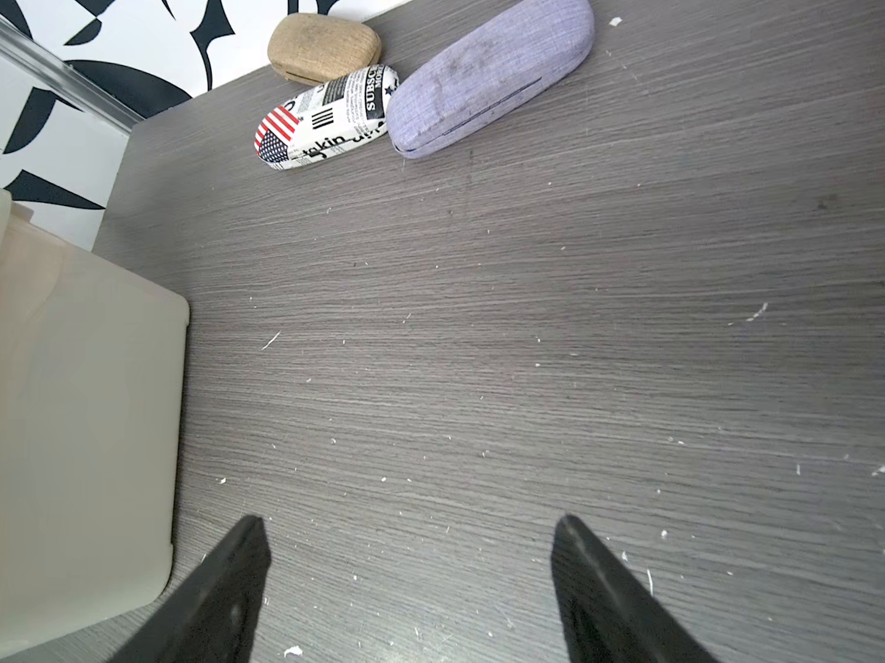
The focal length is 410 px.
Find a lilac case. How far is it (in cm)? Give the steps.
Location: (532, 44)
Edges: (467, 35), (513, 108)
Size in pixels = sqrt((513 - 467)^2 + (108 - 35)^2) = 86 px
Actual size: about 6.1 cm
Depth = focal length * actual size / size in pixels = 410 * 6.1 / 86 = 29.1 cm
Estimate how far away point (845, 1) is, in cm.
22.7
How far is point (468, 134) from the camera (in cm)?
31.3
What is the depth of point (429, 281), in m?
0.307
